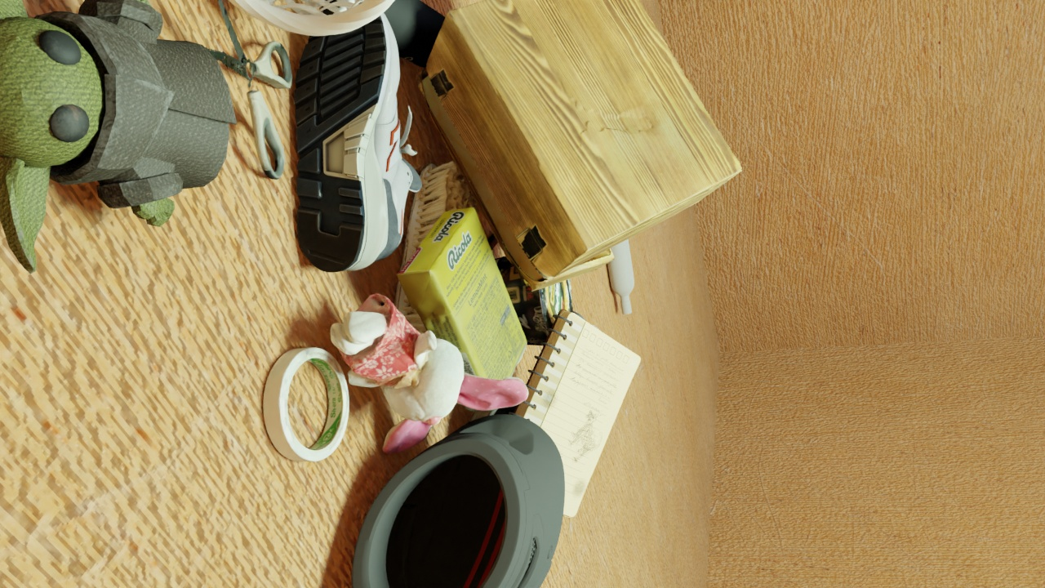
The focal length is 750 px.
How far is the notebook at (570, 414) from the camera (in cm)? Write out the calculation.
Edges: (632, 351), (564, 515)
True size ≈ 21.5 cm
Size in the image = √((632 - 564)² + (515 - 351)²) = 178 px
Distance from the camera = focal length × true size / size in the image = 750 × 21.5 / 178 = 90.6 cm
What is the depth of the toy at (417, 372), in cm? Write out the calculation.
Edges: (382, 448), (526, 386)
True size ≈ 14.2 cm
Size in the image = √((526 - 382)² + (448 - 386)²) = 157 px
Distance from the camera = focal length × true size / size in the image = 750 × 14.2 / 157 = 67.8 cm
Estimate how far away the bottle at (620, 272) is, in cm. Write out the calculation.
Edges: (617, 244), (626, 314)
True size ≈ 15.5 cm
Size in the image = √((626 - 617)² + (314 - 244)²) = 71 px
Distance from the camera = focal length × true size / size in the image = 750 × 15.5 / 71 = 163.7 cm
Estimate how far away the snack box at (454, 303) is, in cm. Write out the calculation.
Edges: (443, 214), (508, 378)
True size ≈ 18.0 cm
Size in the image = √((508 - 443)² + (378 - 214)²) = 176 px
Distance from the camera = focal length × true size / size in the image = 750 × 18.0 / 176 = 76.7 cm
